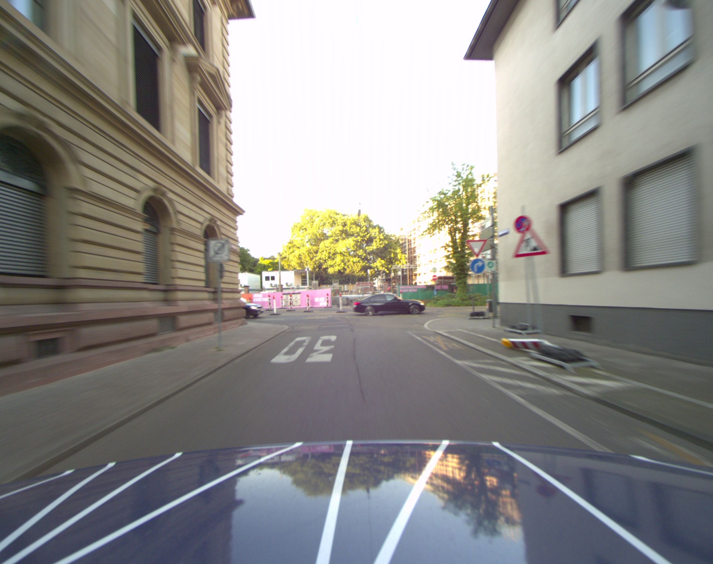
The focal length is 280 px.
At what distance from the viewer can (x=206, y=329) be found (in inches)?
408

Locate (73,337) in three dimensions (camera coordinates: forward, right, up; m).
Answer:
(5.32, -5.49, -1.08)

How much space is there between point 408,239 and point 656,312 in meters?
63.5

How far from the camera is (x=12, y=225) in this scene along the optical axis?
16.4ft

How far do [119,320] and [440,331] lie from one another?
10.7 meters

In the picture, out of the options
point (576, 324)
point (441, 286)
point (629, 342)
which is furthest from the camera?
point (441, 286)

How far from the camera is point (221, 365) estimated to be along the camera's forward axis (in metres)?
6.77

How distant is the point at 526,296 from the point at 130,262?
1179 cm

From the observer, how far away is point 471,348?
325 inches

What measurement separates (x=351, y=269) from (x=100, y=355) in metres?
51.1

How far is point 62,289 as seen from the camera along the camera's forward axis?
542 cm

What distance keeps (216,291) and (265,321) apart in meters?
6.58

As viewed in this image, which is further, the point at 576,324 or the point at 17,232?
the point at 576,324

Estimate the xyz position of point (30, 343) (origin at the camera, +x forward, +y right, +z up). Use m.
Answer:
(4.59, -5.48, -1.04)

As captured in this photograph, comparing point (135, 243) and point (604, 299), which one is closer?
point (604, 299)

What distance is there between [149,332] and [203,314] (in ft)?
9.72

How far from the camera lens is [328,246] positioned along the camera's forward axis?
61601mm

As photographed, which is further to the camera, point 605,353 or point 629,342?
point 605,353

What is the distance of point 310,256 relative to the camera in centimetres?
5474

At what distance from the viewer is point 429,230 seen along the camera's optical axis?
81.2ft

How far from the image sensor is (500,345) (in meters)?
8.32

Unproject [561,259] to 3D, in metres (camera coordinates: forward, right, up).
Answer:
(8.10, 5.69, 0.61)

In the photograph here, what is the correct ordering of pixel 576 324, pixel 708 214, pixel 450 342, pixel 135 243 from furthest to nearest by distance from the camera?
pixel 450 342, pixel 576 324, pixel 135 243, pixel 708 214
